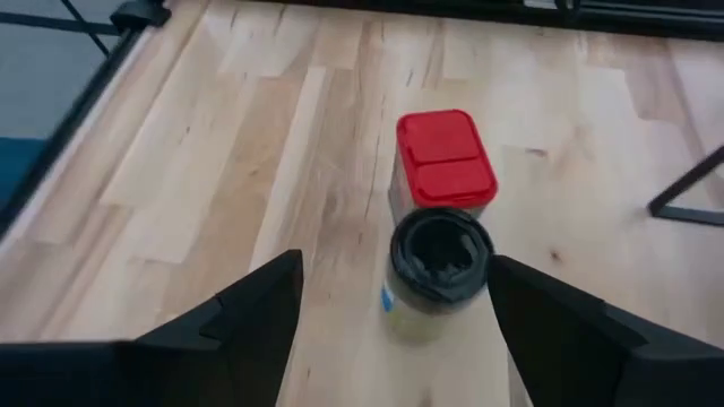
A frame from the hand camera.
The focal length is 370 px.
[request] Is the gripper going to be short of the dark-capped jar near (440, 266) even after moving 2 cm in the direction it points? (yes/no)
[reply] Yes.
[request] Which way is the dark-capped jar near (440, 266), left or right of the gripper jaws?
[reply] Right.
